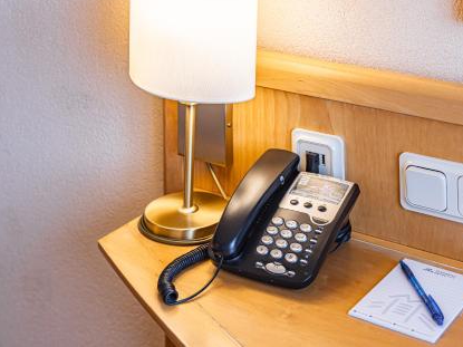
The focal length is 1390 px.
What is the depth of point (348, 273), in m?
1.726
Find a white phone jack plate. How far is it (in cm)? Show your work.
Position in the image: (322, 148)
Opposite edges: (292, 132), (345, 167)
Size in pixels = √((345 − 292)² + (167 − 132)²) = 64 px
Real size ≈ 8.2 cm
Distance from the camera = focal length × real size ÷ size in pixels = 1390 × 8.2 ÷ 64 = 178.1 cm
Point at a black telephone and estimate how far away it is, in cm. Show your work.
Position in the image: (275, 225)
Opposite edges: (161, 292), (353, 183)
Size in pixels = √((353 − 161)² + (292 − 183)²) = 221 px
Real size ≈ 27.2 cm
Distance from the camera = focal length × real size ÷ size in pixels = 1390 × 27.2 ÷ 221 = 171.1 cm
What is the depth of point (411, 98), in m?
1.714
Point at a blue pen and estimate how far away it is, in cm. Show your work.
Position in the image: (423, 295)
Opposite edges: (401, 260), (442, 324)
Size in pixels = √((442 − 401)² + (324 − 260)²) = 76 px
Real size ≈ 8.9 cm
Distance from the camera = focal length × real size ÷ size in pixels = 1390 × 8.9 ÷ 76 = 162.8 cm
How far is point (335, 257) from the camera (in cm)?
177.1
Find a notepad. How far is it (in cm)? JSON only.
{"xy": [408, 304], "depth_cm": 165.1}
